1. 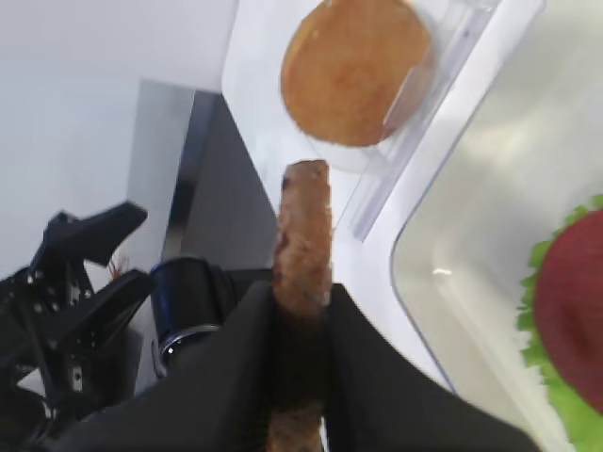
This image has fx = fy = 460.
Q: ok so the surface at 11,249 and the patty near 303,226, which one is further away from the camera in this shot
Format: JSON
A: {"value": "surface at 11,249"}
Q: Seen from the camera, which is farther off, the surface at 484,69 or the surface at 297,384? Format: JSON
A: {"value": "surface at 484,69"}
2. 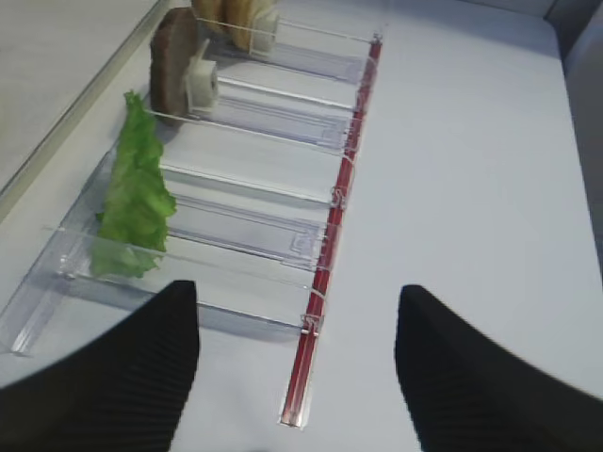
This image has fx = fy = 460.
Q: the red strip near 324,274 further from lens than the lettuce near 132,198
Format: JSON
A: {"value": true}
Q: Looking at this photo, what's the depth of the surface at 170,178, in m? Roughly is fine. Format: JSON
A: {"value_m": 0.36}
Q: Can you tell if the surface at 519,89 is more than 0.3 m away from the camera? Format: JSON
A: {"value": true}
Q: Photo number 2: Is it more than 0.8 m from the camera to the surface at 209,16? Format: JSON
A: {"value": false}
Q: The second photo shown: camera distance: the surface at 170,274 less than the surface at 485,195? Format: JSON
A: {"value": true}
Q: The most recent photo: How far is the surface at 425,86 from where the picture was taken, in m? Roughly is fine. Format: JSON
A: {"value_m": 0.46}
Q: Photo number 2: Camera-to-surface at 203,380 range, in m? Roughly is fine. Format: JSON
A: {"value_m": 0.28}
